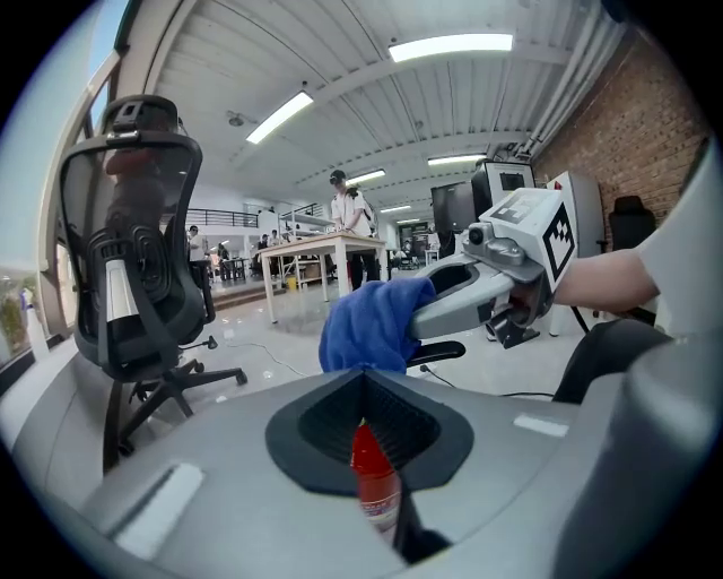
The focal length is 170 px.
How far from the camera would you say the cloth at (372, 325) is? 13 cm
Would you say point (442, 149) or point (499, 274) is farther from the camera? point (442, 149)
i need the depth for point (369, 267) 222 cm
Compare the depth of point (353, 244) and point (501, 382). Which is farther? point (353, 244)
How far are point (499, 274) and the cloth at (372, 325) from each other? 12 cm
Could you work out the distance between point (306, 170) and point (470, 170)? 422 cm
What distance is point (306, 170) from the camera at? 344 cm
